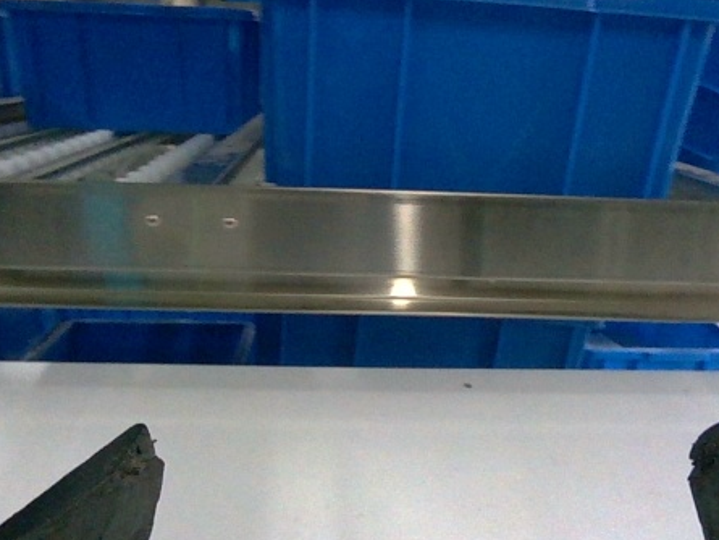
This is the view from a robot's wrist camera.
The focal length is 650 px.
The spot at pixel column 551, row 212 — depth?
Answer:
Close to 0.469 m.
How far is the spot at pixel column 330, row 194 from me, looking through this camera?
Answer:
It's 0.459 m away.
depth from camera for the spot at pixel column 511, row 327
Answer:
I'd estimate 0.822 m.
The spot at pixel column 214, row 59 — depth?
Answer:
Estimated at 0.888 m.
Estimate the real-world distance between the spot at pixel column 511, row 327 and the spot at pixel column 593, row 466.
Answer:
It's about 0.349 m.
I'd like to know the distance between the spot at pixel column 330, row 194 and the spot at pixel column 551, row 212.
Answer:
It comes to 0.158 m.
